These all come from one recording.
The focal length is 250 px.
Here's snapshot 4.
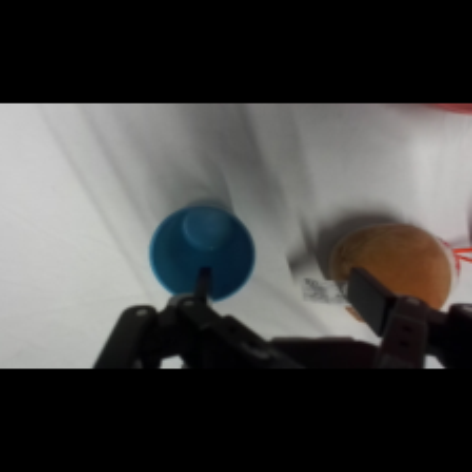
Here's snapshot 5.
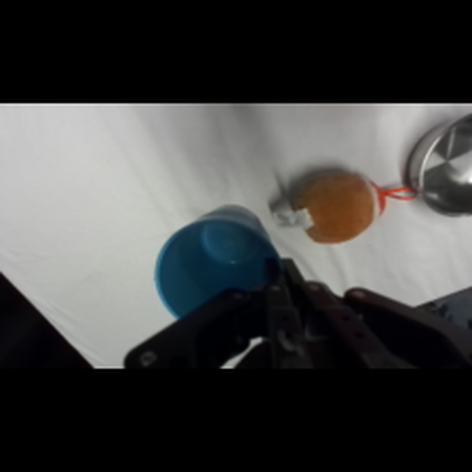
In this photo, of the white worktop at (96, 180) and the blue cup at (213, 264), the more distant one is the white worktop.
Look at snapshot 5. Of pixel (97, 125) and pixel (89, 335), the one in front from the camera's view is pixel (97, 125).
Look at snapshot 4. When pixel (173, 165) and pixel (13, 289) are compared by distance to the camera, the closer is pixel (173, 165).
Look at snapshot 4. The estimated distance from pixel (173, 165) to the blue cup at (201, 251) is 90 millimetres.
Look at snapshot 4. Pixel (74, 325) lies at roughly 302 millimetres from the camera.
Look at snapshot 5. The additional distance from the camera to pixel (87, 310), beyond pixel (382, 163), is 124 millimetres.
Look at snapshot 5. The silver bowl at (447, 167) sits 346 millimetres from the camera.
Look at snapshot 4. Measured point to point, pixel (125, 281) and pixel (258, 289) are 150 millimetres apart.
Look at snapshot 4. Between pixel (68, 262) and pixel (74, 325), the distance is 83 millimetres.
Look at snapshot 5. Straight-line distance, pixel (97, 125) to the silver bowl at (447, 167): 487 millimetres.
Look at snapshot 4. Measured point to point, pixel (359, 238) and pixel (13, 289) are 367 millimetres apart.
